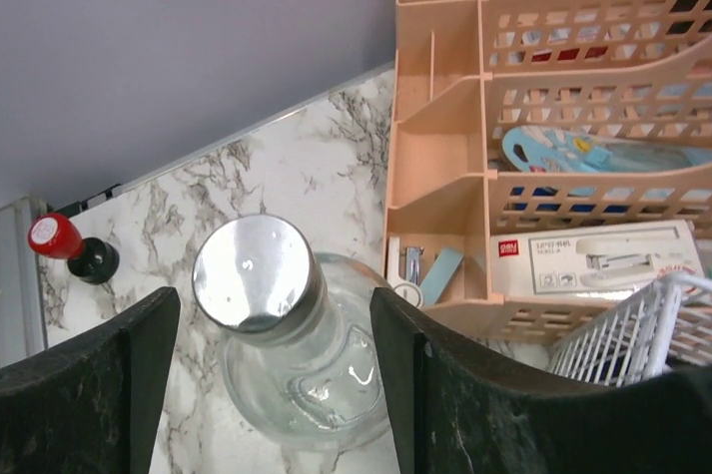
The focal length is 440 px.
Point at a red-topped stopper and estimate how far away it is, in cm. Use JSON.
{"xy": [55, 241], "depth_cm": 34.0}
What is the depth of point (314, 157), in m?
0.408
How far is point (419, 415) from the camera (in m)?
0.093
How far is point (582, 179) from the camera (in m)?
0.256
